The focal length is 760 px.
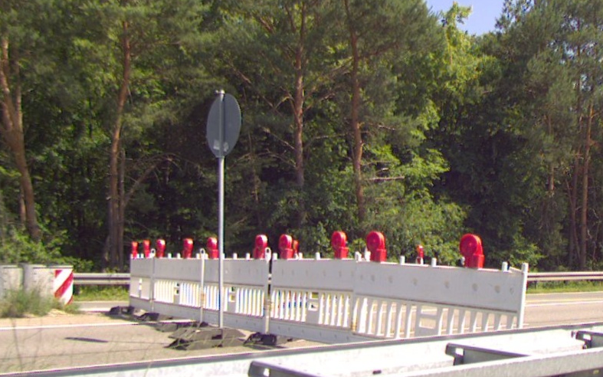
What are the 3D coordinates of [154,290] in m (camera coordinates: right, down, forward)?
(-2.52, 1.70, 13.31)

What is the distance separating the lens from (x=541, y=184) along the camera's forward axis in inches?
1582

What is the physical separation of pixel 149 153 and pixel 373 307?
28.1m

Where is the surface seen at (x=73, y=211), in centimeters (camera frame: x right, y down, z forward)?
(-1137, 119, 3946)

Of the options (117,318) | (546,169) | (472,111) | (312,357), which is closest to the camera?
(312,357)

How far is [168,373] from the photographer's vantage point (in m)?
6.93

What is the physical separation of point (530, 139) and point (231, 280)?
87.0 ft

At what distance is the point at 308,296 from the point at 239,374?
212 cm

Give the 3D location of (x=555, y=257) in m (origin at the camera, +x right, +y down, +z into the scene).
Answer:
(13.62, 3.51, 39.60)

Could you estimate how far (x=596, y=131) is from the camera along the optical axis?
4146 cm

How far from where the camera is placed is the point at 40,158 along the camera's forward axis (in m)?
31.2

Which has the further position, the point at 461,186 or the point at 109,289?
the point at 461,186

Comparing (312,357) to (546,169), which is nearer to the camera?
(312,357)

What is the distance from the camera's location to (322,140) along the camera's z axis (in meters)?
32.9

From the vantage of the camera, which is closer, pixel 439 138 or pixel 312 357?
pixel 312 357

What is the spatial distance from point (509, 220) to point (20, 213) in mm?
22749

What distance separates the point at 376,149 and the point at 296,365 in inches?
1093

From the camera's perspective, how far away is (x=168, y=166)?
36273 millimetres

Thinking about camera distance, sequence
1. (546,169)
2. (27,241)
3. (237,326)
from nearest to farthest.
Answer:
1. (237,326)
2. (27,241)
3. (546,169)

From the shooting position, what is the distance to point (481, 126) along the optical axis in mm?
37770

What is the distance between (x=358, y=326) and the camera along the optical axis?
306 inches

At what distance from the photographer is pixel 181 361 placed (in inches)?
301

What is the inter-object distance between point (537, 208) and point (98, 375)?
34.2 m
